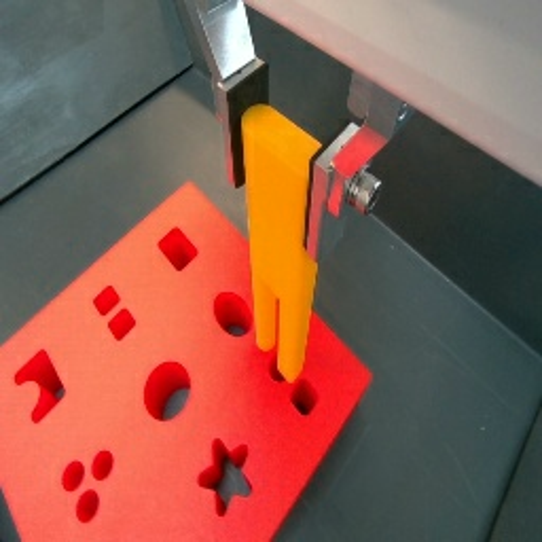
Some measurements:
Q: For this image, determine the depth of point (475, 155). Tell me briefly.
A: Estimated at 11 inches.
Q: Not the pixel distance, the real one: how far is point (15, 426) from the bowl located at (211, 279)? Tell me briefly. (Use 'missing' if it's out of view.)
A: missing
Q: Locate the star with one point. (Use 'missing' if it's out of view.)
A: (221, 473)
Q: How far into the scene is point (43, 272), counting from the camera? Tell me briefly.
A: About 14 inches from the camera.
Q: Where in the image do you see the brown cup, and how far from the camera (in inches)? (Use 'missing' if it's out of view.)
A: missing
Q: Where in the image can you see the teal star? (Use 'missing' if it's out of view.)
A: missing
